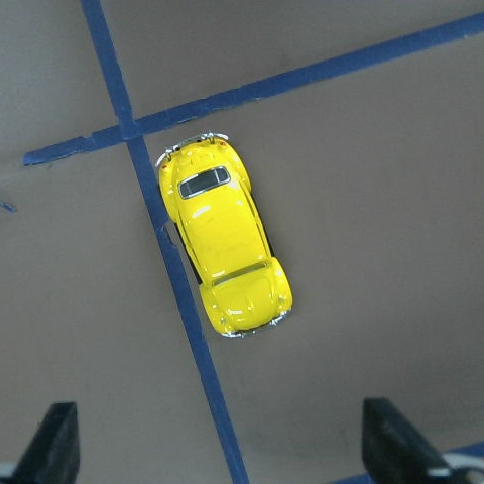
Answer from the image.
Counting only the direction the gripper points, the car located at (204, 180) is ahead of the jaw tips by 9 centimetres.
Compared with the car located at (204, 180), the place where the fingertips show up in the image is lower.
